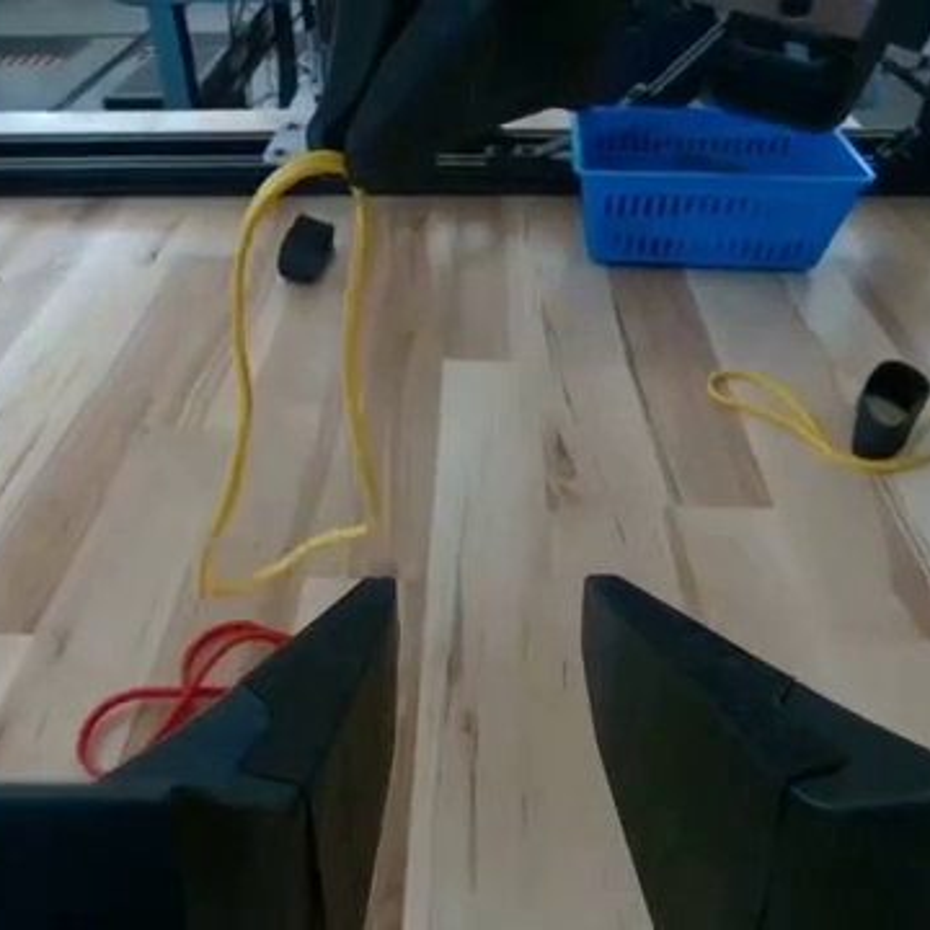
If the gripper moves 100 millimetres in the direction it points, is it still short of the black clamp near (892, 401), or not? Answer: Yes.
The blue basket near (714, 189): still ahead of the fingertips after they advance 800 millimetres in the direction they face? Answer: No.
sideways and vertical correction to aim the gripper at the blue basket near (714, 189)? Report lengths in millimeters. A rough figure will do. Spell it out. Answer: Right by one hundred thirty-nine millimetres; up by forty-six millimetres.
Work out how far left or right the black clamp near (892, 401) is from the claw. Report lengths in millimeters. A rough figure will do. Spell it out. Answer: Right by one hundred ninety-one millimetres.
